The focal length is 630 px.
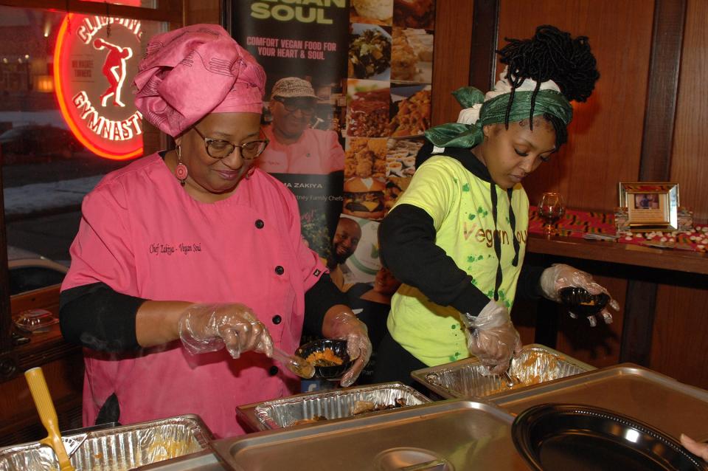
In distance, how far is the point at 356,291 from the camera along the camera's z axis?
128 inches

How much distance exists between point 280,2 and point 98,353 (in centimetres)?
192

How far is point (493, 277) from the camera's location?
1.81 metres

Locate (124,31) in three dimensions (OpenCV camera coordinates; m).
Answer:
(-0.99, -0.88, 2.70)

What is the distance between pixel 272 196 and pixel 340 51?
4.82 ft

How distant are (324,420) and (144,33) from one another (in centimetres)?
209

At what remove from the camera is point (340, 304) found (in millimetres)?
1795

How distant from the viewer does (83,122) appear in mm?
2762

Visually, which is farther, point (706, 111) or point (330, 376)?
point (706, 111)

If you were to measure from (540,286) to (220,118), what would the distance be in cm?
112

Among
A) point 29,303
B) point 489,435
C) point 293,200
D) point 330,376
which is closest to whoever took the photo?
point 489,435

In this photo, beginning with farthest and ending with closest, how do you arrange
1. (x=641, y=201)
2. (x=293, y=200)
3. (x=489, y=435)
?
(x=641, y=201) → (x=293, y=200) → (x=489, y=435)

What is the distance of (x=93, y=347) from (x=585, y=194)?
2.93 meters

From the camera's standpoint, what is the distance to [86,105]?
275 centimetres

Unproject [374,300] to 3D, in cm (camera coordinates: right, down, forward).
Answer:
(11, 34, 329)

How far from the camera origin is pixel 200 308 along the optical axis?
1.37 m

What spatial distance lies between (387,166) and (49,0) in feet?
5.56

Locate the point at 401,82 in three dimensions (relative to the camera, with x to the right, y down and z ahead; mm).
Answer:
(251, -806, 3295)

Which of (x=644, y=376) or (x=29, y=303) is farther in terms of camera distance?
(x=29, y=303)

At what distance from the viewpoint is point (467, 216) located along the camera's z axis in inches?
69.0

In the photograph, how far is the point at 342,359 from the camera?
60.5 inches

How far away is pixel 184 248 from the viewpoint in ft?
5.10

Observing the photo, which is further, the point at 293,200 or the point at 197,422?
the point at 293,200
